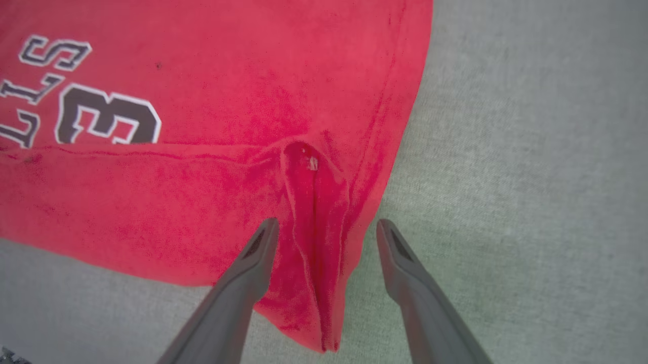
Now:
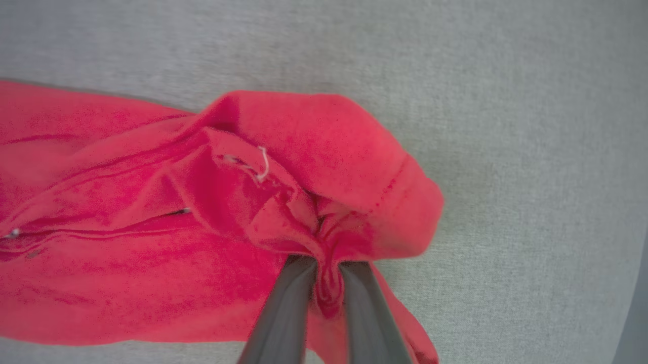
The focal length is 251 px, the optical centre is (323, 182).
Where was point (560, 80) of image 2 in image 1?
out of view
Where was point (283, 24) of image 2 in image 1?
[507, 14]
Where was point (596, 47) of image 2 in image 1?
out of view
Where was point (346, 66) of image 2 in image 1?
[570, 57]
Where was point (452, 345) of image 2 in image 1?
out of view
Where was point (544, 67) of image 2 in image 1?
out of view
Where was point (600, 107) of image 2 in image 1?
out of view
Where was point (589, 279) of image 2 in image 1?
out of view
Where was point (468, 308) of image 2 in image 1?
out of view
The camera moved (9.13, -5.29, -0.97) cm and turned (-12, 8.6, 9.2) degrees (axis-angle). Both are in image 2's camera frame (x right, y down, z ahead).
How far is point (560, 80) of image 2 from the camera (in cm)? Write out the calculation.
In image 1: out of view, so can't triangulate
Depth ~ 15.5 cm
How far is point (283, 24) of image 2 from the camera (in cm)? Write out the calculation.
In image 1: (507, 14)
Lens distortion: too large to triangulate
Depth ~ 14.0 cm
